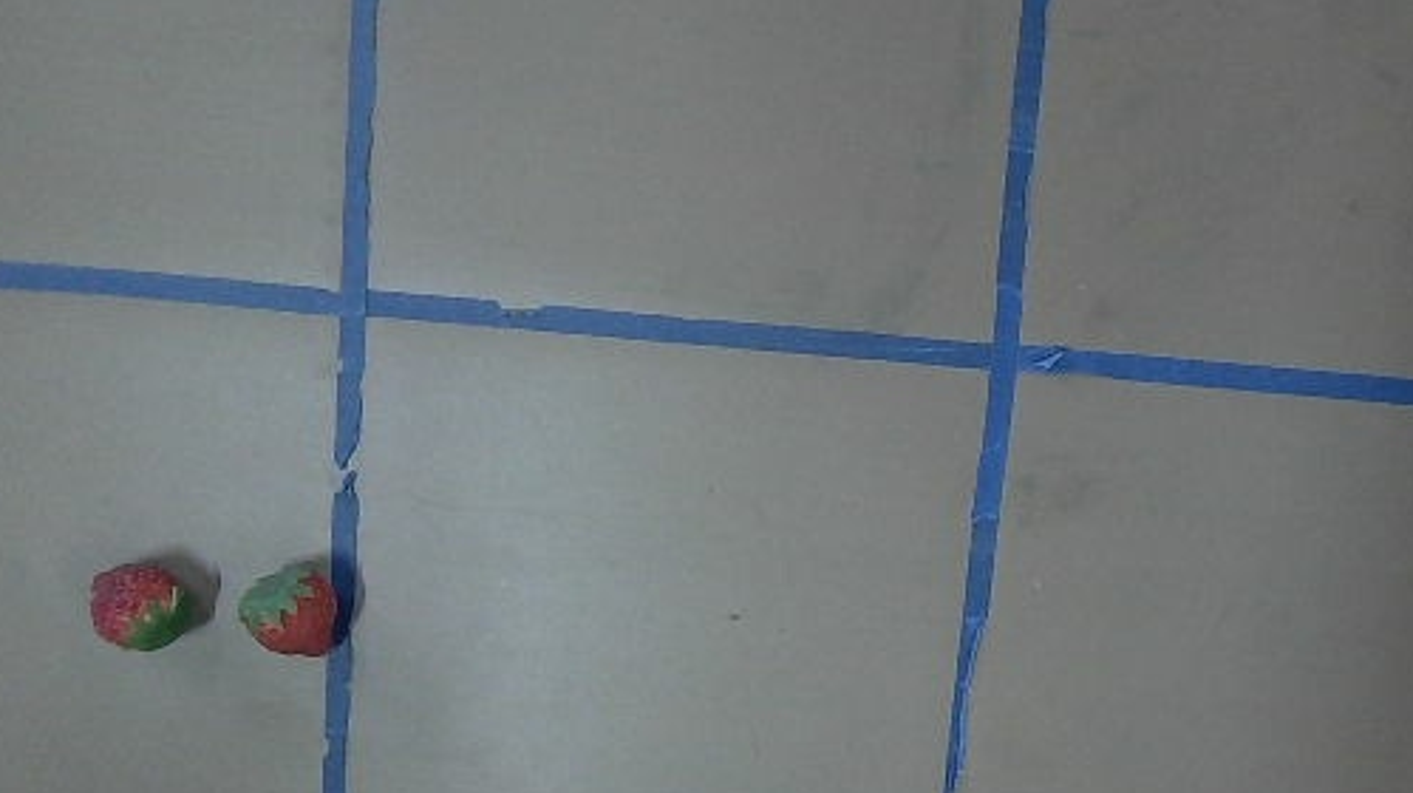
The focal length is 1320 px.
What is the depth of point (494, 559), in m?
0.504
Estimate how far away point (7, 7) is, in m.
0.474
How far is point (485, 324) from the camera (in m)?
0.491
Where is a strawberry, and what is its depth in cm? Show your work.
Location: (293, 604)
Edges: (287, 567), (287, 652)
Apparent size = 652 − 567 = 85 px
Real size ≈ 3.1 cm
Distance from the camera = focal length × real size / apparent size = 1320 × 3.1 / 85 = 48.1 cm
